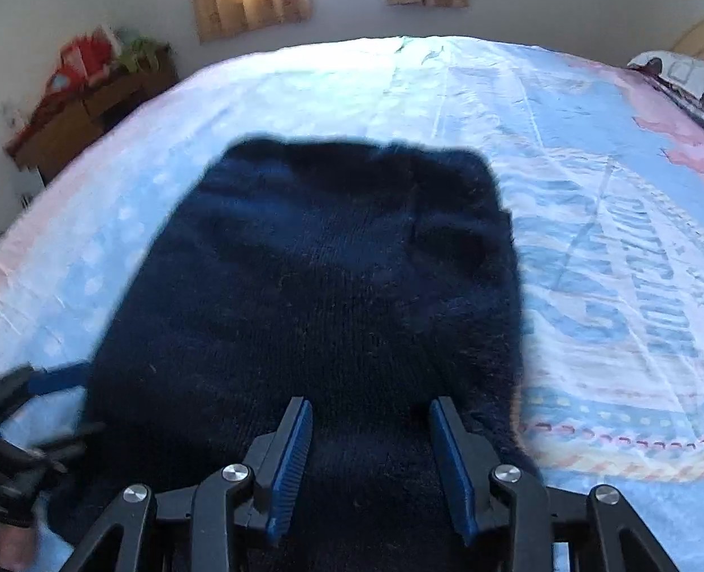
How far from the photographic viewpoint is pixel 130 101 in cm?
166.4

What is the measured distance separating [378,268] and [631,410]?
158mm

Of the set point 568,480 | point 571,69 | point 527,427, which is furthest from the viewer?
point 571,69

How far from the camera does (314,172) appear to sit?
213mm

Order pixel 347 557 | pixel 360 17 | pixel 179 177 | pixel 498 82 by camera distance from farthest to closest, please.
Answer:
pixel 360 17 → pixel 498 82 → pixel 179 177 → pixel 347 557

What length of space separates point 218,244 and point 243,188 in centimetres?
4.8

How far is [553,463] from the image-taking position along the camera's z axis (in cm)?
12.6

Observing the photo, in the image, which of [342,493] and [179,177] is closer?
[342,493]

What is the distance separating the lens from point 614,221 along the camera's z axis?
0.750 ft

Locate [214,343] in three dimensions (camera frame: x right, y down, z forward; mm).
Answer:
(-65, 26, 153)

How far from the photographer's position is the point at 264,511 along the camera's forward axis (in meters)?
0.064

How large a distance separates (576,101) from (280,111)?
0.466m

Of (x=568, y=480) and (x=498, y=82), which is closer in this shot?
(x=568, y=480)

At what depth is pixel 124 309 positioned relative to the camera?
0.176m

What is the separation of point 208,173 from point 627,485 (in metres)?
0.320

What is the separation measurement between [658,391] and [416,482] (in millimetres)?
156

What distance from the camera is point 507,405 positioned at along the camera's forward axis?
0.393 ft

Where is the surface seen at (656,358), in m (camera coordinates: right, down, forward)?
(0.186, 0.039, 0.149)

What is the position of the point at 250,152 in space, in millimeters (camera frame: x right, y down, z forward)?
(-75, -100, 237)

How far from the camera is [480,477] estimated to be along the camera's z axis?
70 mm

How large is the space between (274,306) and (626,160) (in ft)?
1.357

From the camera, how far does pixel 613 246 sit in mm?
212

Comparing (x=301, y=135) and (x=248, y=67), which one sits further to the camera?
(x=248, y=67)
